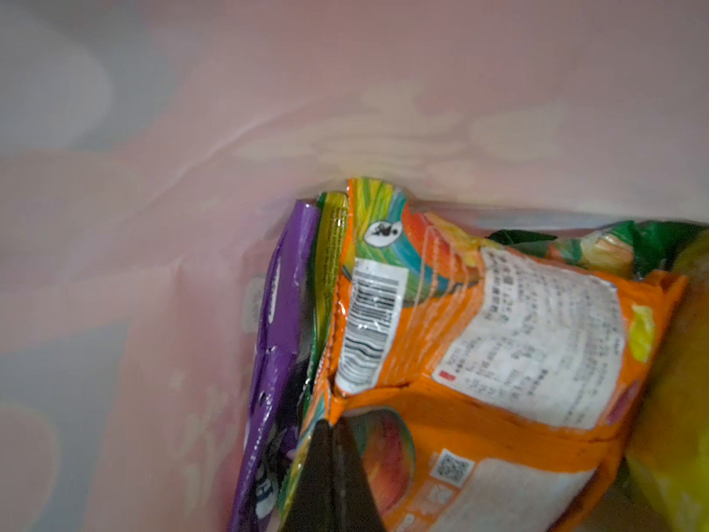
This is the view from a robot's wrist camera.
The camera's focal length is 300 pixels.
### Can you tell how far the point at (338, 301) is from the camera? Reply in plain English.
Judging by eye, the point at (338, 301) is 9.6 cm from the camera.

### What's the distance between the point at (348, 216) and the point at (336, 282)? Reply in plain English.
From the point at (348, 216) to the point at (336, 282) it is 2.1 cm.

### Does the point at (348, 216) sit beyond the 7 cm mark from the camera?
Yep.

